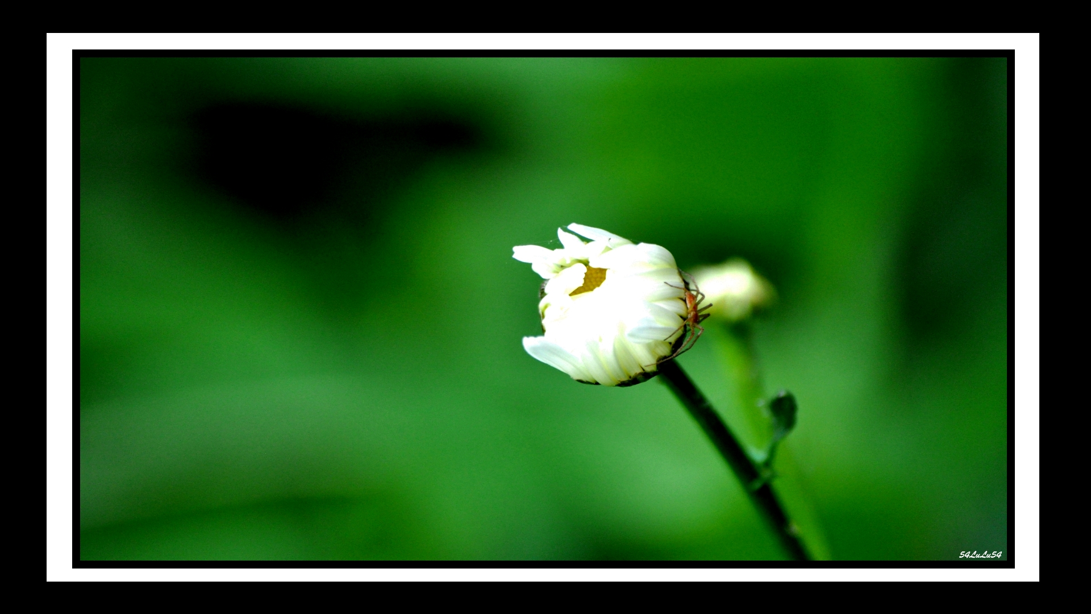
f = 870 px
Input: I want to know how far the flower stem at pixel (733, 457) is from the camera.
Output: About 10.4 cm.
